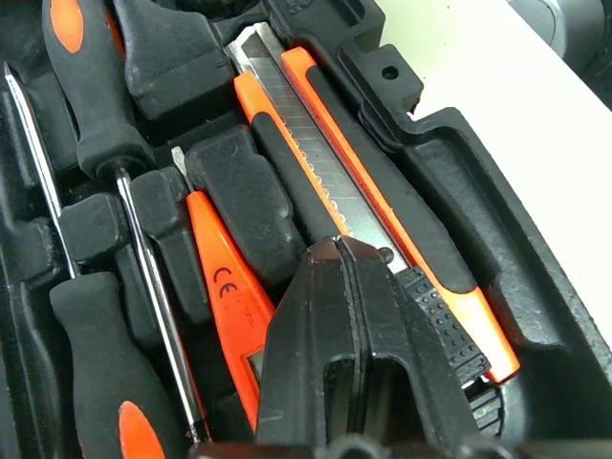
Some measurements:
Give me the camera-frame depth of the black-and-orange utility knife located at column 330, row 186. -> 11.3 cm
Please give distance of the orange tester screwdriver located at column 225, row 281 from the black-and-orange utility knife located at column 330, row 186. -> 4.1 cm
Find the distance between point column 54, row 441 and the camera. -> 9.6 cm
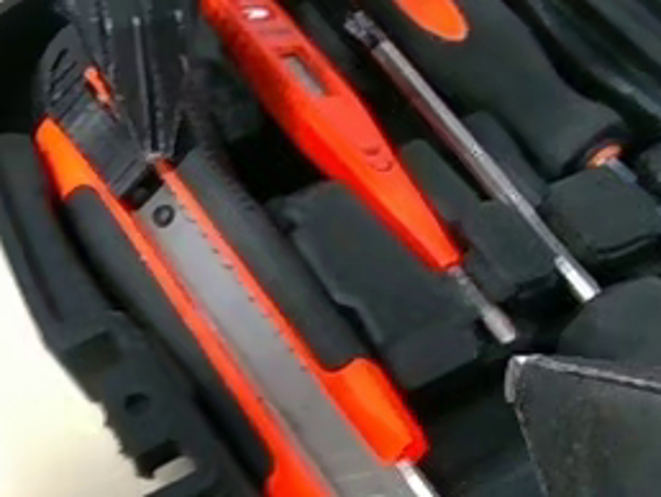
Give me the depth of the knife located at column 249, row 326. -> 20.1 cm
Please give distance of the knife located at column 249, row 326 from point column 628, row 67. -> 10.2 cm
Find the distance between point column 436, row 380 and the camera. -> 19.8 cm
